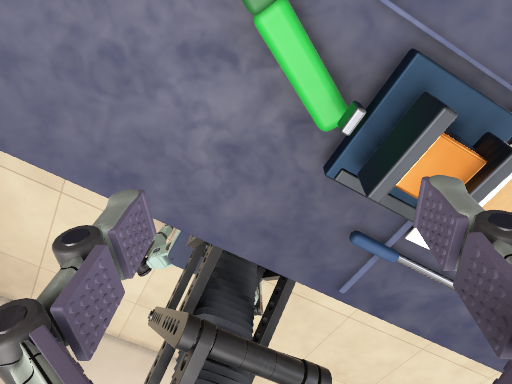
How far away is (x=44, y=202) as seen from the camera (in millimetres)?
1358

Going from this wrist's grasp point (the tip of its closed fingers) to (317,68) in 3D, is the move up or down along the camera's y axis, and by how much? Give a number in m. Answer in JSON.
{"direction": "up", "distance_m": 0.116}

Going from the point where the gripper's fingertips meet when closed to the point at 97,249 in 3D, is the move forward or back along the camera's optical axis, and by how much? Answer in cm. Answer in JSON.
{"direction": "back", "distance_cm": 3.3}

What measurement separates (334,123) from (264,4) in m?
0.122

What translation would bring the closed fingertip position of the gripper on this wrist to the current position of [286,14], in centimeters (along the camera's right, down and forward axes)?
(1.6, -15.3, 14.7)

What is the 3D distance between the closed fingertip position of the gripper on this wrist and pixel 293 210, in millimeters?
281

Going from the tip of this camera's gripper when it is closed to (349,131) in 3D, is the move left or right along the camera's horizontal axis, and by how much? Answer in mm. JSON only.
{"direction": "right", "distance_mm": 68}

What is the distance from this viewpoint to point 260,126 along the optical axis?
0.364 m

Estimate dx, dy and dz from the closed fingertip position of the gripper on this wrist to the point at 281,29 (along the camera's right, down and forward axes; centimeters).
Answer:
(1.2, -14.3, 15.2)

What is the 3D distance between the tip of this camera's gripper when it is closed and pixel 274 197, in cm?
27.0

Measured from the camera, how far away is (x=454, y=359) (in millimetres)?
1740

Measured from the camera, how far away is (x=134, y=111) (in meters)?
0.363

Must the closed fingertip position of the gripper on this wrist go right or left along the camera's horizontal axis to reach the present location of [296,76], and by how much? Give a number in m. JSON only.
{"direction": "right", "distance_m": 0.027}

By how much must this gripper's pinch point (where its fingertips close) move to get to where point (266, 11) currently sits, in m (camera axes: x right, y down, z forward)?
(-0.001, -0.155, 0.147)

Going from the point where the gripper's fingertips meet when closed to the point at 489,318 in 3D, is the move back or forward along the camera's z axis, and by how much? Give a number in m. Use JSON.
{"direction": "back", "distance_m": 0.048}

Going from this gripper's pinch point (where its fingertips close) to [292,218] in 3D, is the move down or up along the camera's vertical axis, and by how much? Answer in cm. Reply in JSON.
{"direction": "down", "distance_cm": 2.7}

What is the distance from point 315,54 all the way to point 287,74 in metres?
0.029

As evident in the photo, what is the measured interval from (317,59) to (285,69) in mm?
29

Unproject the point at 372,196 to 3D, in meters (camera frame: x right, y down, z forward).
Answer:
(0.101, 0.004, 0.300)

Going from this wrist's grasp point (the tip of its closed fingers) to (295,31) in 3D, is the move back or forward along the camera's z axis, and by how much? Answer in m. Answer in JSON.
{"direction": "forward", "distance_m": 0.153}
